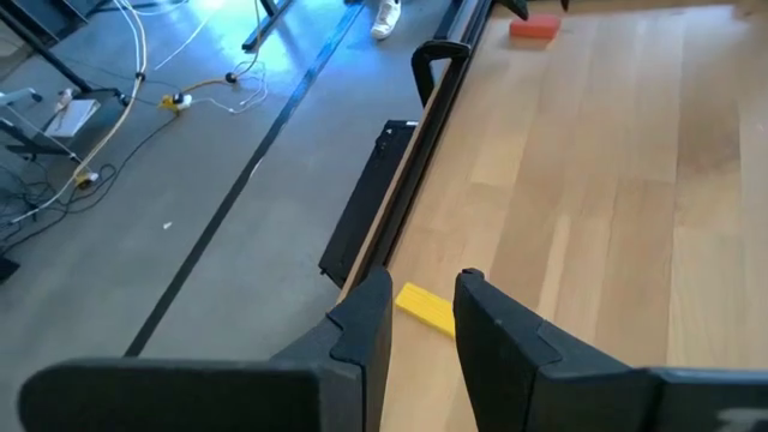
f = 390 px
Gripper frame: the yellow block's up/down offset from the tool axis?
Options: 0.138 m down | 0.138 m up
=> 0.138 m down
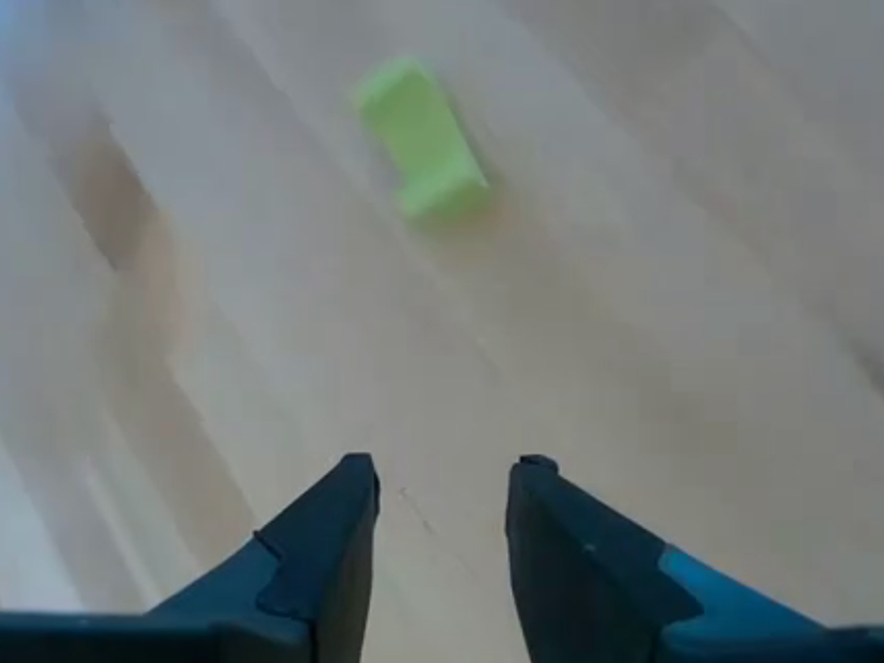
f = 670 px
Gripper frame: the green block's up/down offset from the tool axis?
Options: 0.049 m down | 0.049 m up
=> 0.049 m up
